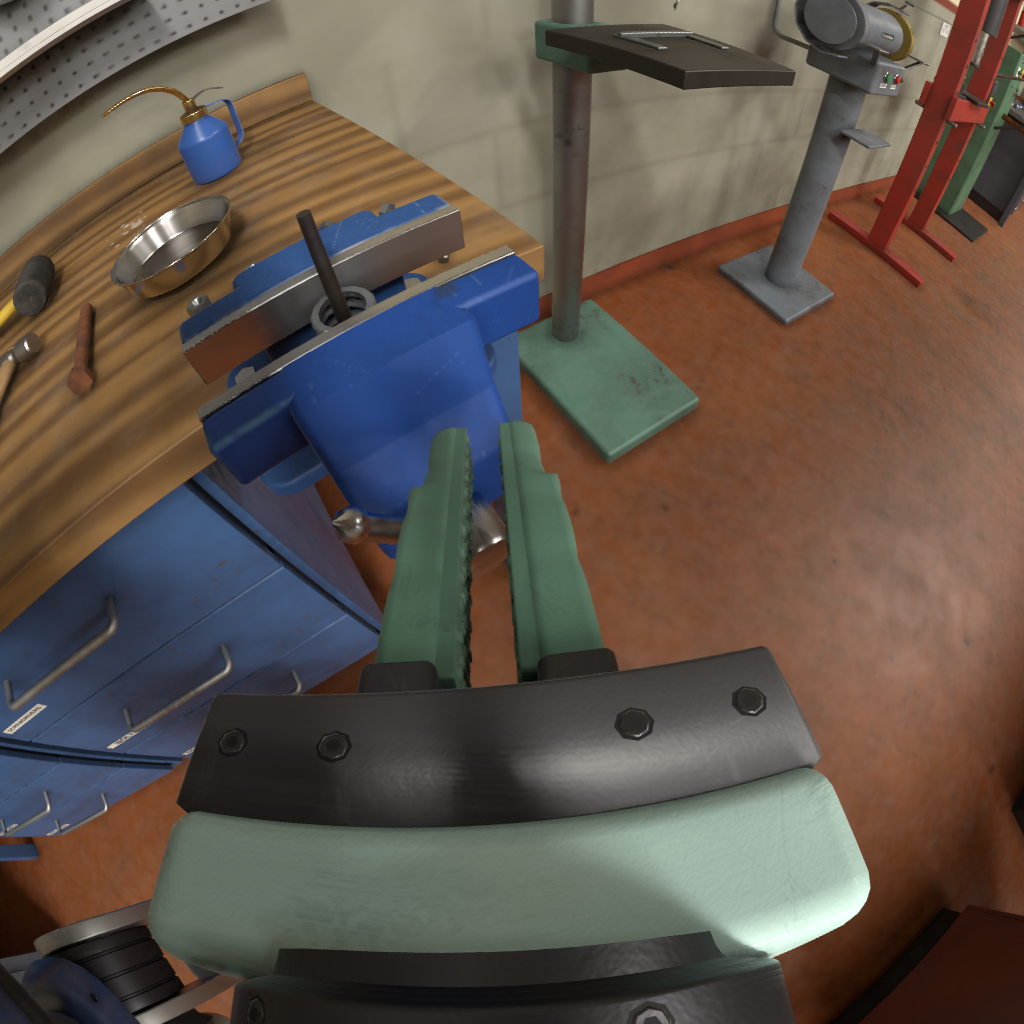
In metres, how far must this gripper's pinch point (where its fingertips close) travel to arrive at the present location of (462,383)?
0.038

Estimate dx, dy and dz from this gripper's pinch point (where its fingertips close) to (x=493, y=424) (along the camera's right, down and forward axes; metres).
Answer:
(0.001, -0.015, 0.040)

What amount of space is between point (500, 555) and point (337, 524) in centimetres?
8.8

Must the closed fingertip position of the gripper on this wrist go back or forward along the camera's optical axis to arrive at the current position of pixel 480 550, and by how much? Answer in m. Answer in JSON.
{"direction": "forward", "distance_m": 0.039}

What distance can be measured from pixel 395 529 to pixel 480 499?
0.059m

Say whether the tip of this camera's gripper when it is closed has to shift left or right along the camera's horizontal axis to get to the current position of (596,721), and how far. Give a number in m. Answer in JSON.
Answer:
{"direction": "right", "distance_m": 0.019}

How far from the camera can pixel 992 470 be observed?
48.36 inches

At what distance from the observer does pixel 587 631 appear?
8.3 centimetres

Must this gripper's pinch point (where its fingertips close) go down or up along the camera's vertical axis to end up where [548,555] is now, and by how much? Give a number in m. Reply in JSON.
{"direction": "down", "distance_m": 0.030}

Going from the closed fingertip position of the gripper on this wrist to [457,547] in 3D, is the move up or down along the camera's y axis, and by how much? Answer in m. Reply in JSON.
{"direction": "down", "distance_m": 0.029}

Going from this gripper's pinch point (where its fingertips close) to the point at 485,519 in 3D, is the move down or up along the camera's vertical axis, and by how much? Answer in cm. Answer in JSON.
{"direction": "down", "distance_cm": 2.4}

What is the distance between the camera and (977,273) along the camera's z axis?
1733 mm

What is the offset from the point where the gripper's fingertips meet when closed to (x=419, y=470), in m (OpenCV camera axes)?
(-0.028, 0.005, 0.034)

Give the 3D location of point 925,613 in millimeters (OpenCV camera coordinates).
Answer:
(1141, 280, 1058)

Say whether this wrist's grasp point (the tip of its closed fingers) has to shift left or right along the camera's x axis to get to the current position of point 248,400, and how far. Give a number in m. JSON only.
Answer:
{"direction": "left", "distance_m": 0.087}

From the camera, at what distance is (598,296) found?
5.178 feet

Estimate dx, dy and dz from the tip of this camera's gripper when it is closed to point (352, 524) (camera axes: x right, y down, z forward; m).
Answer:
(-0.040, 0.025, -0.016)

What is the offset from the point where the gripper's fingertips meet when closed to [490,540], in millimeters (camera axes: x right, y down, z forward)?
(0, 33, 41)

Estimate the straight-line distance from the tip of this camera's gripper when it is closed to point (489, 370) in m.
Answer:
0.044
